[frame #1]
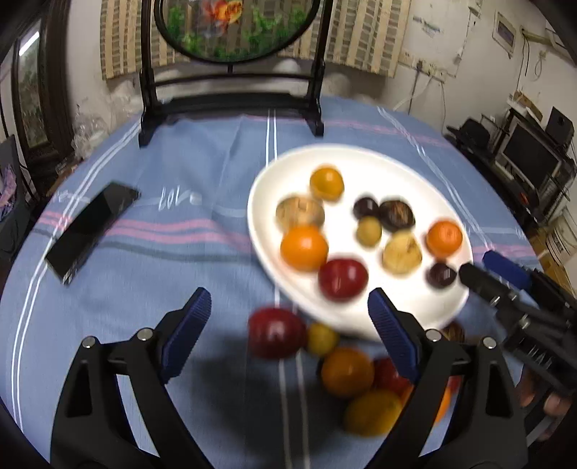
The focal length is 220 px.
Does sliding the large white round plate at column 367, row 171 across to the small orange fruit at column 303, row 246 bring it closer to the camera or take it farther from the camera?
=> closer
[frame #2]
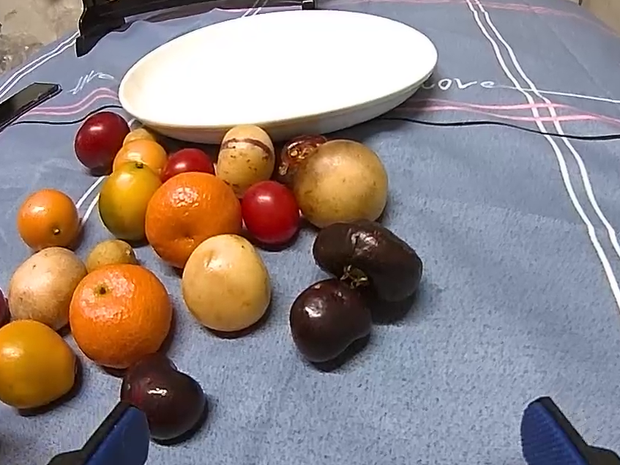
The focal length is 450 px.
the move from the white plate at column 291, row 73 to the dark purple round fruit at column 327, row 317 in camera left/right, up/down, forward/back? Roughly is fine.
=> right by 4 cm, down by 19 cm, back by 20 cm
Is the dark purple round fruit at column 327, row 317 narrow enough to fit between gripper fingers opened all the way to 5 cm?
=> yes
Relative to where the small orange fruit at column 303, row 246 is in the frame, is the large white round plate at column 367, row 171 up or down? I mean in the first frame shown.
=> up
